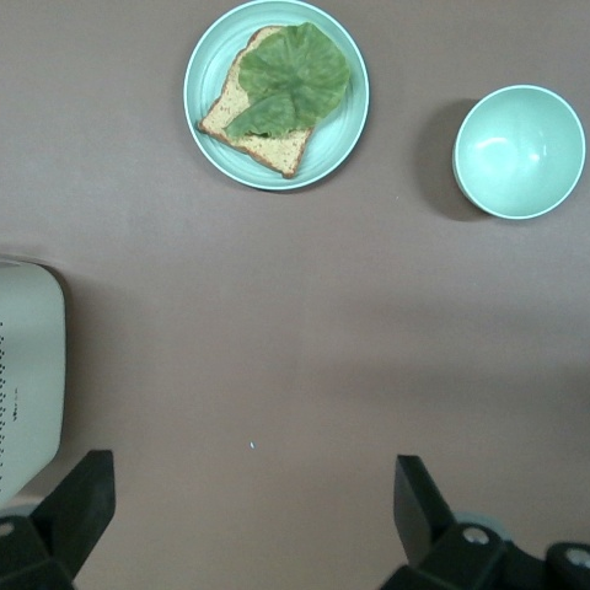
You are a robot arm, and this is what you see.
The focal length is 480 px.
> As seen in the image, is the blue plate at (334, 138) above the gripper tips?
yes
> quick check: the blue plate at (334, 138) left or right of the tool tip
right
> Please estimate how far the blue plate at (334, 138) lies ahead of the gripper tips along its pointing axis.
about 15.2 inches
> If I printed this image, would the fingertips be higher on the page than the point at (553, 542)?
yes
